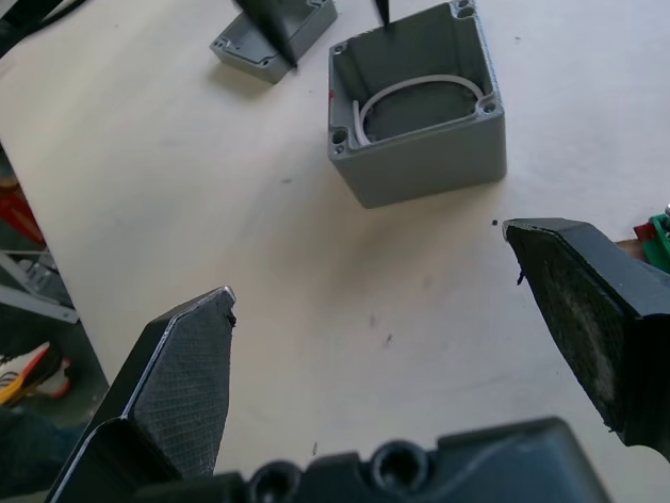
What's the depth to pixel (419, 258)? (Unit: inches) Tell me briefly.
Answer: From the lens, pixel (419, 258) is about 7.9 inches away.
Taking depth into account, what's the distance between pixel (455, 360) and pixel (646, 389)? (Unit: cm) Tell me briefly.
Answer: The segment joining pixel (455, 360) and pixel (646, 389) has a length of 11.3 centimetres.
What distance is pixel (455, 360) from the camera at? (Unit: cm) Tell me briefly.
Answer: Pixel (455, 360) lies at roughly 17.4 centimetres from the camera.
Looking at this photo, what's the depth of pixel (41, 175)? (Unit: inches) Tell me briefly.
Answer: In camera coordinates, pixel (41, 175) has a depth of 14.7 inches.
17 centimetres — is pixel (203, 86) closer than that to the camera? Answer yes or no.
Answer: no
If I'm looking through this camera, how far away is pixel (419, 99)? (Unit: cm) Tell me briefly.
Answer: Pixel (419, 99) sits 23.1 centimetres from the camera.
